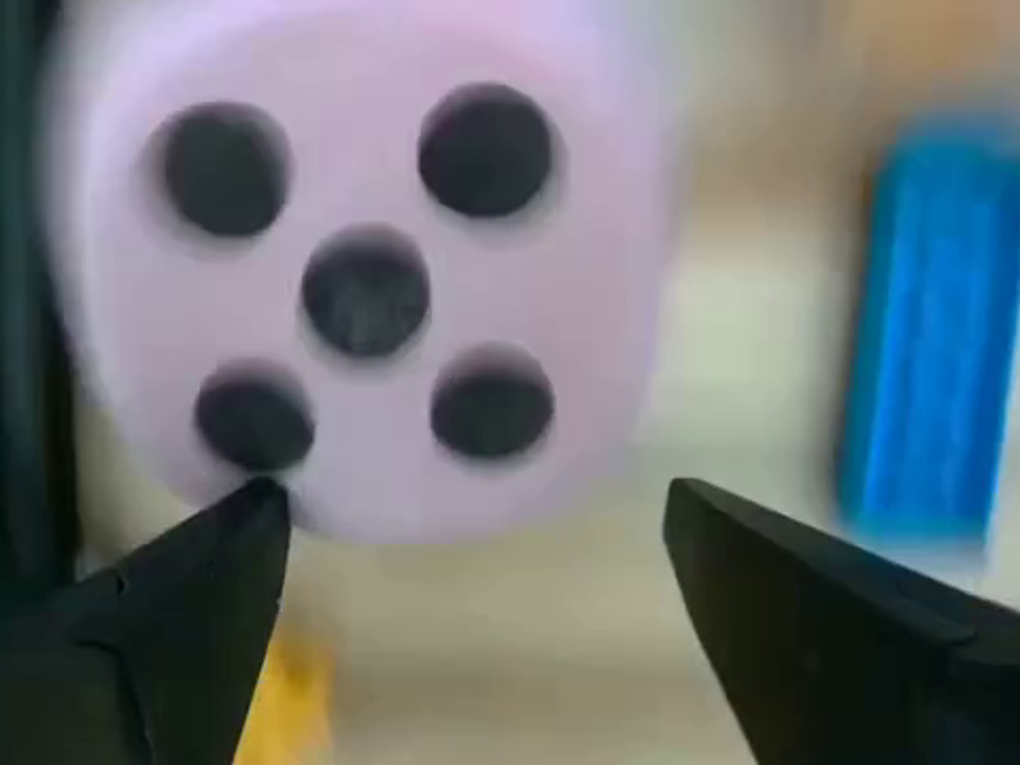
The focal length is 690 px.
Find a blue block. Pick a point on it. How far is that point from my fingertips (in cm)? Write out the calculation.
Where the fingertips would meet: at (489, 509), depth ≈ 11.0 cm
Blue block: at (957, 188), depth ≈ 15.5 cm
Ahead = object depth − fingertip depth = 15.5 − 11.0 = 4.5 cm
Right of the fingertips ≈ 11.1 cm
Down from the fingertips ≈ -6.5 cm
Straight-line distance = √(ahead² + right² + down²) = √(4.5² + 11.1² + (-6.5)²) = 13.6 cm
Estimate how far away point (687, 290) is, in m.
0.165
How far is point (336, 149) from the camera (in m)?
0.092
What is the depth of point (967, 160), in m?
0.157
